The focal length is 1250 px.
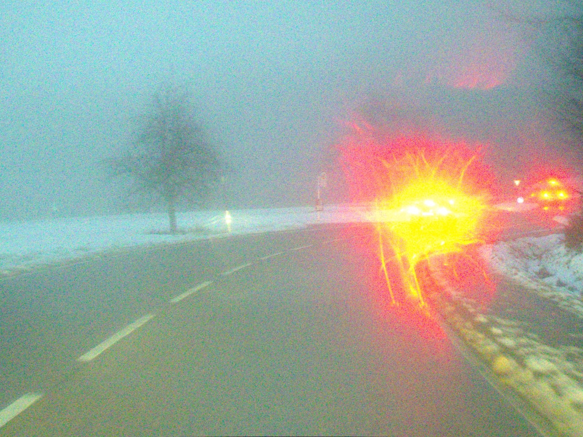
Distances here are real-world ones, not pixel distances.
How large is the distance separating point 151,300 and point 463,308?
434 centimetres

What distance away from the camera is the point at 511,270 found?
2409 centimetres

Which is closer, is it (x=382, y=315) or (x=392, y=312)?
(x=382, y=315)

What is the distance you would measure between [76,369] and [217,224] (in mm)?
37545

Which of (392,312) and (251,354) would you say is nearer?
(251,354)

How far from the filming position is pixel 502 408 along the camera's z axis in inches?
359

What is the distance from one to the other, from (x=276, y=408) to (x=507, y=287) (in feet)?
39.2

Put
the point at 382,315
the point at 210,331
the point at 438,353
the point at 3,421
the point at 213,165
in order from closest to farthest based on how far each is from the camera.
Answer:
the point at 3,421 → the point at 438,353 → the point at 210,331 → the point at 382,315 → the point at 213,165

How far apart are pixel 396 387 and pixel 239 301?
765 centimetres

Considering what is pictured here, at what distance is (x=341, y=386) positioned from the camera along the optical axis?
1013 cm

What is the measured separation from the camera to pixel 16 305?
621 inches

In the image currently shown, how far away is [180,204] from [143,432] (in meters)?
52.3

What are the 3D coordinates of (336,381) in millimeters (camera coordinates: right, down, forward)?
(374, 1346, 10359)

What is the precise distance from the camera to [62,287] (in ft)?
61.8

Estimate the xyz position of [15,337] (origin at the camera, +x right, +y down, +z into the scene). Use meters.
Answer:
(-2.74, 1.17, 12.38)

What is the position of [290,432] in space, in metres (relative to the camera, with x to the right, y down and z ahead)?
(-0.01, 1.39, 8.19)

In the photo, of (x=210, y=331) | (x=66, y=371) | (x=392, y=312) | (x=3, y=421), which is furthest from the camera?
(x=392, y=312)

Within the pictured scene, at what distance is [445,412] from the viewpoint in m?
9.07

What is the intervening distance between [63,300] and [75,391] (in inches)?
284

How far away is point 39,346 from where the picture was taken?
467 inches

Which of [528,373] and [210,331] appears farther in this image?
[210,331]

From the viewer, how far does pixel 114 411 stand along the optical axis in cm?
877

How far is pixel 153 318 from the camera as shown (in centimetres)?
1466
